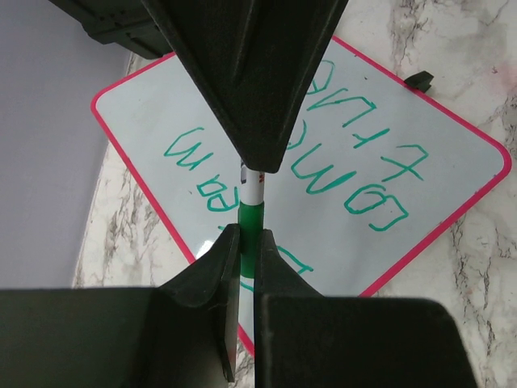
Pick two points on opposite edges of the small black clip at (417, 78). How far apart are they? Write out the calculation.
True size ≈ 2.3 cm
Edges: (410, 76), (430, 84)
Apparent size = √((430 - 410)² + (84 - 76)²) = 22 px
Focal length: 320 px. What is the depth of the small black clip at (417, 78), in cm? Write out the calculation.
Distance = focal length · true size / apparent size = 320 · 2.3 / 22 = 33.5 cm
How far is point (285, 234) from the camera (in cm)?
26.1
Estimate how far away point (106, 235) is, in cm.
58.1
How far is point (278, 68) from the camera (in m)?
0.099
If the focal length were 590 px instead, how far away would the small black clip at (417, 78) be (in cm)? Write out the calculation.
Distance = focal length · true size / apparent size = 590 · 2.3 / 22 = 61.7 cm
